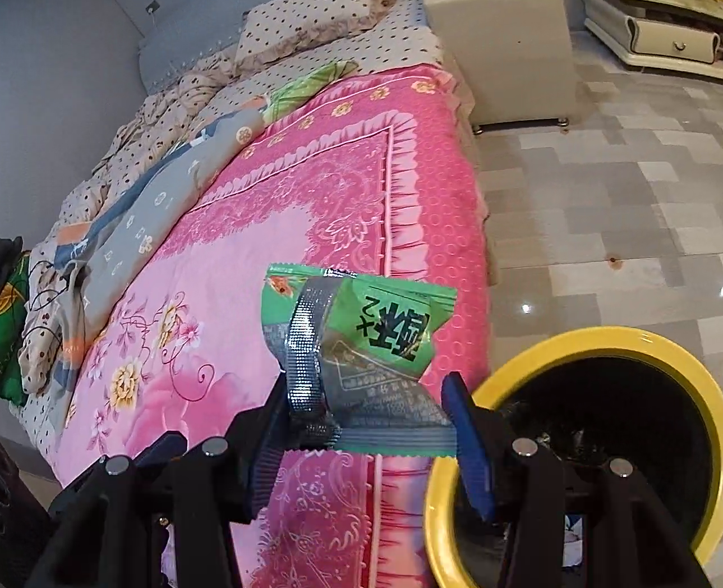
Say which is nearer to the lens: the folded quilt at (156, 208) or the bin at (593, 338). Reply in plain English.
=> Of the two, the folded quilt at (156, 208) and the bin at (593, 338), the one nearest the camera is the bin.
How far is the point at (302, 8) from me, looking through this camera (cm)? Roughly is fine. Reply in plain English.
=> Seen from the camera, the point at (302, 8) lies at a depth of 118 cm.
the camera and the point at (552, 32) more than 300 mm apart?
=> Yes.
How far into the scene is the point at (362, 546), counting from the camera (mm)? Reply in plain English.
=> In camera coordinates, the point at (362, 546) has a depth of 243 mm.
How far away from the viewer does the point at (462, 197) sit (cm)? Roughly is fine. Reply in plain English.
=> The point at (462, 197) appears at a camera distance of 43 cm.
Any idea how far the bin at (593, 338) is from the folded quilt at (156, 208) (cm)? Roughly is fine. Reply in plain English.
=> Measured point to point, the bin at (593, 338) and the folded quilt at (156, 208) are 96 cm apart.
